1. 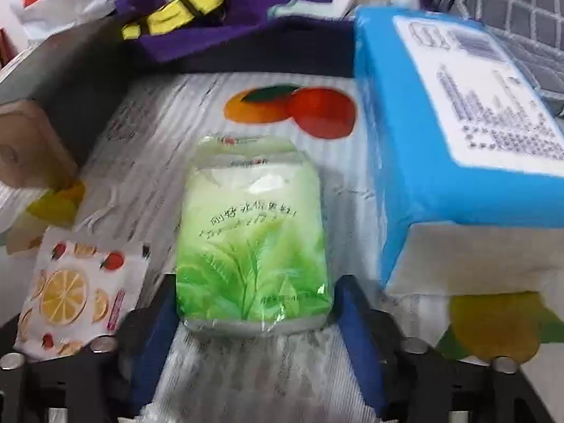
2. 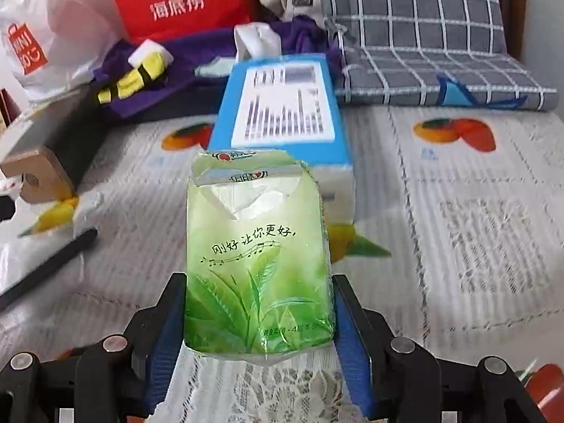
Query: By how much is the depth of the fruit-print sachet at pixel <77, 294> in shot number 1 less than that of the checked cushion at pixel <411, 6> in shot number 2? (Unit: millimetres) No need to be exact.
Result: 223
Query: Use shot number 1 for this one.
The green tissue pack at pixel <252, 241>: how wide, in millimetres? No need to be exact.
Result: 54
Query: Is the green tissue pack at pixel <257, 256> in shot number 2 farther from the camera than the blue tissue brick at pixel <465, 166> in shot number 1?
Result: yes
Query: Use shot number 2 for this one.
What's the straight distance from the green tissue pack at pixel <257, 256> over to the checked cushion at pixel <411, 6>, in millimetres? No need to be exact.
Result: 412
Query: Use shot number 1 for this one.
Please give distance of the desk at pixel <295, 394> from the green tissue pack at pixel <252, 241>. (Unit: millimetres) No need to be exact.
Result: 58
